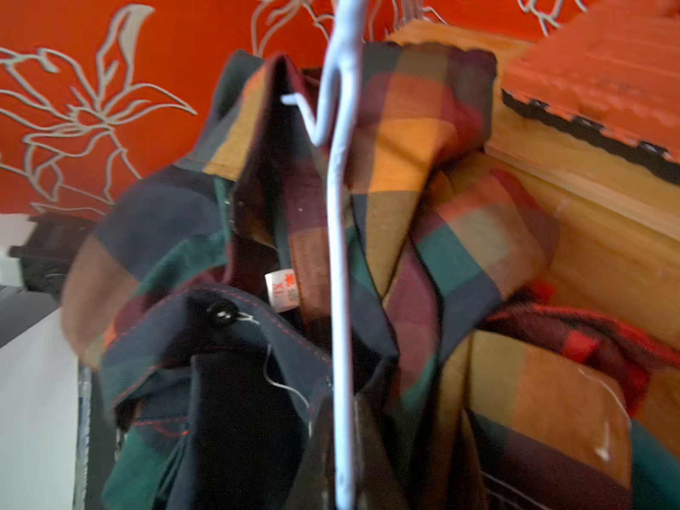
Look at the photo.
[INFO] depth of the spot at pixel (600, 228): 283 millimetres
[INFO] the spot at pixel (678, 104) to the spot at pixel (152, 243) dist: 459 millimetres
[INFO] depth to the spot at pixel (535, 67): 341 millimetres
[INFO] the spot at pixel (181, 57) distance from lens: 439 millimetres
[INFO] the spot at pixel (241, 33) z-depth: 474 millimetres
[INFO] the spot at pixel (678, 104) depth from viewpoint: 253 millimetres
